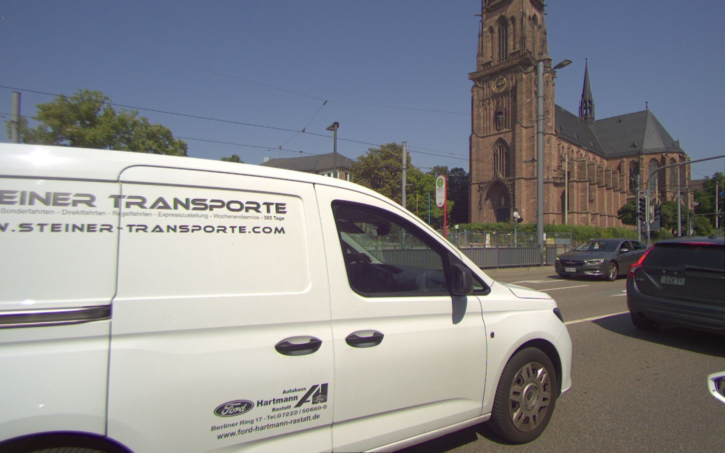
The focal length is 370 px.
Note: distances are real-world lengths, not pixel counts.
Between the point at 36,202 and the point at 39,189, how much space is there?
63mm

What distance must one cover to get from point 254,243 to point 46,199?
30.6 inches

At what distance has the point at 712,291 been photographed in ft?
15.2

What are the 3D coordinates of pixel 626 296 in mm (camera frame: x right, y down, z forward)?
(3906, 964, 5567)

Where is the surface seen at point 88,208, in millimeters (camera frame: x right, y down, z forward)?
(-1123, -79, 1506)

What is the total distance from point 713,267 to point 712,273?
80mm

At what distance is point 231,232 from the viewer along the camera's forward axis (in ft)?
5.56

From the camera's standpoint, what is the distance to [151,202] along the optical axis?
5.09 feet

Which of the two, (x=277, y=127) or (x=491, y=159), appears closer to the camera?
(x=277, y=127)

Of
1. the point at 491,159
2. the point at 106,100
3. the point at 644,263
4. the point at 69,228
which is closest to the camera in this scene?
the point at 69,228

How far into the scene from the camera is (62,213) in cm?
145

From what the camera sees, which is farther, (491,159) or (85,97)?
(491,159)

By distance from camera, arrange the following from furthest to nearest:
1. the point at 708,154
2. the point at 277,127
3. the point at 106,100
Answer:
the point at 708,154 → the point at 277,127 → the point at 106,100

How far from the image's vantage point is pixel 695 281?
4.90 m

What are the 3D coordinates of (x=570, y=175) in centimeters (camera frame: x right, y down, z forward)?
(3853, -974, 6982)

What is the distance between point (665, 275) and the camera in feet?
17.0

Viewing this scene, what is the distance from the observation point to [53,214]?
1439mm

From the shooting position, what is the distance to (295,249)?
1.81m

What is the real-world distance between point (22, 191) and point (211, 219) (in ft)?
2.24

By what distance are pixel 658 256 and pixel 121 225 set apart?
6303 millimetres

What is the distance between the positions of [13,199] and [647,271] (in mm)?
6647

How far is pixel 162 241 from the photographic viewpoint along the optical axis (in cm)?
153

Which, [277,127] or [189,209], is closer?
[189,209]
